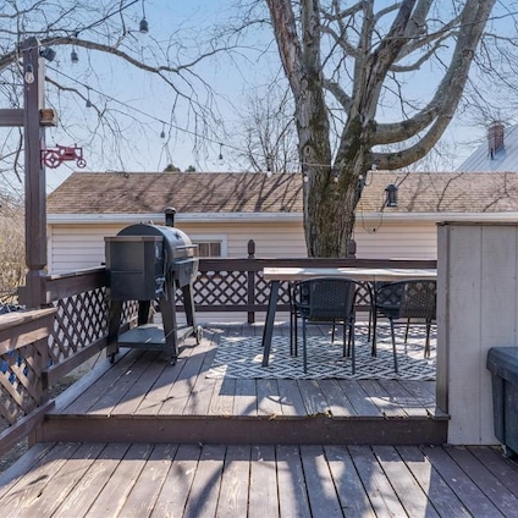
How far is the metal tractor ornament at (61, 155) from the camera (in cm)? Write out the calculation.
Edge pixels: (41, 156), (83, 156)
Real size ~ 28.2 cm
Size in pixels = 83 - 41 = 42 px
Focal length ~ 440 px
Depth = focal length * real size / size in pixels = 440 * 28.2 / 42 = 295.4 cm
